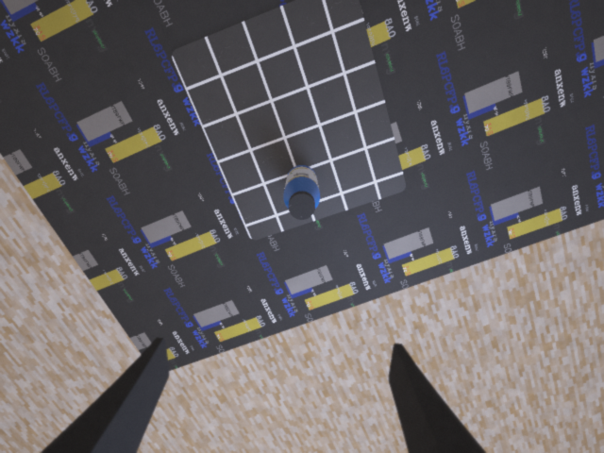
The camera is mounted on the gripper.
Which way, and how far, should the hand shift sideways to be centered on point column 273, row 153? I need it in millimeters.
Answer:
32 mm left
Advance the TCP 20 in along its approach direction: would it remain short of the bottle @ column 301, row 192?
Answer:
no
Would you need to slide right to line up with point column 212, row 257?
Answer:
no
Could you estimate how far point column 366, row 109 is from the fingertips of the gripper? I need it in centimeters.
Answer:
42.0 cm
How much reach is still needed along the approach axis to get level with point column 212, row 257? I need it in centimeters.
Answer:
40.0 cm
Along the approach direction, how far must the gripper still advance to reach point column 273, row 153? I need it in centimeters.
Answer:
40.2 cm
